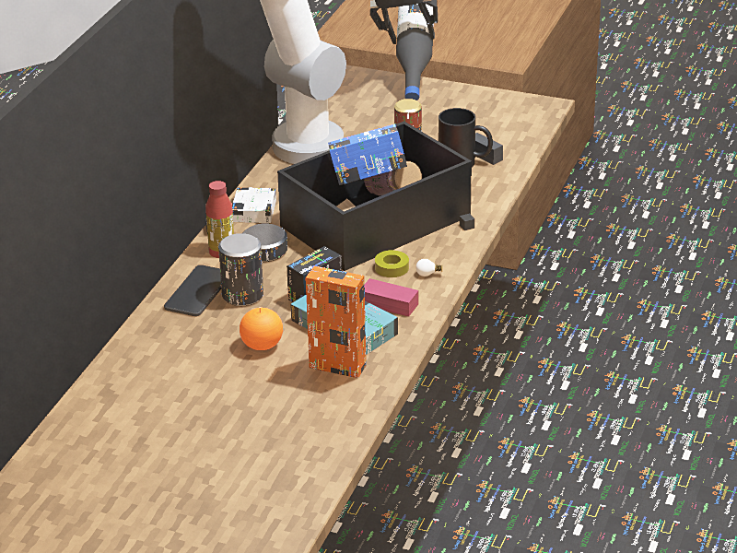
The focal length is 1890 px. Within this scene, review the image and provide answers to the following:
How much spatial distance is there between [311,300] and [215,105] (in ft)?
3.045

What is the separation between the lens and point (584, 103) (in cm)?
499.5

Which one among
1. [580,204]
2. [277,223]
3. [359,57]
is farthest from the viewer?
[580,204]

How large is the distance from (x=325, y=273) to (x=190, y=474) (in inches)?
15.76

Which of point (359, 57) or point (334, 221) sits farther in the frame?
point (359, 57)

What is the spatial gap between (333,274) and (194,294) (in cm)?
37.1

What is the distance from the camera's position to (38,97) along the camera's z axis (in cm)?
318.4

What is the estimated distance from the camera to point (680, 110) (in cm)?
527.6

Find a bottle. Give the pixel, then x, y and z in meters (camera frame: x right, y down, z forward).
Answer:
(218, 217), at (-0.270, -0.107, 3.414)

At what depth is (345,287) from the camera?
3054 millimetres

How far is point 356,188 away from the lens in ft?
11.900

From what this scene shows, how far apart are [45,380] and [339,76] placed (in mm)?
833

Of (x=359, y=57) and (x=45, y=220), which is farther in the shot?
(x=359, y=57)

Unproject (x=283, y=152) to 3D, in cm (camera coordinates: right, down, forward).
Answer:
(-16.9, -24.5, 374.1)

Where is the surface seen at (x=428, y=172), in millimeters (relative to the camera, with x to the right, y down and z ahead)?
(116, -199, 3620)

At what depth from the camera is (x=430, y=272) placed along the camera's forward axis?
3388mm

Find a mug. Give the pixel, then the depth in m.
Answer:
(462, 133), 3.667 m

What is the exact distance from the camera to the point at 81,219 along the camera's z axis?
341.9cm

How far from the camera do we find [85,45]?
3.311 meters
